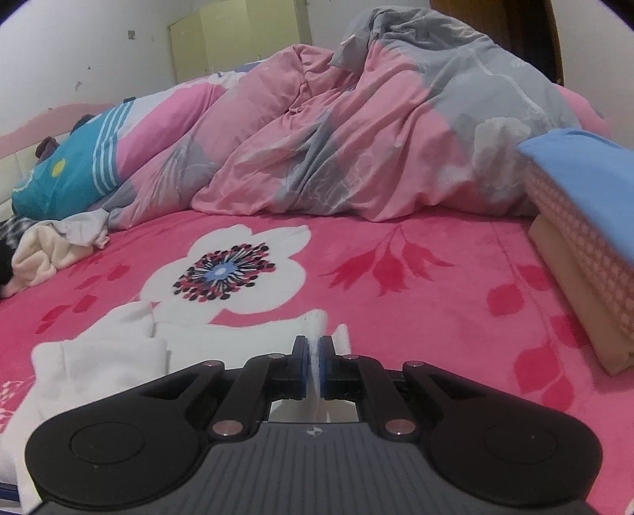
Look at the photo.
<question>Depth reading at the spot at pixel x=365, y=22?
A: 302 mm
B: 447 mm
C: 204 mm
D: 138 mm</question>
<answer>B</answer>
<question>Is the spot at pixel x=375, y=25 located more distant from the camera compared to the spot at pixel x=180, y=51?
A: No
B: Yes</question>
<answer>A</answer>
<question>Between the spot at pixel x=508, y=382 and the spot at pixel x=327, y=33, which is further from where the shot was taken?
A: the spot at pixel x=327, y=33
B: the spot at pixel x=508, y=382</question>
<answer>A</answer>
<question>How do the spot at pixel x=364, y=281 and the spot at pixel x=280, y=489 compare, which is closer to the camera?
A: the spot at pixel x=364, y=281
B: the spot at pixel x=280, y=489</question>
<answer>B</answer>
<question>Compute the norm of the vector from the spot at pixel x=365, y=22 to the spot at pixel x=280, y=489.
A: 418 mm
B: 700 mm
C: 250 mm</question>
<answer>B</answer>
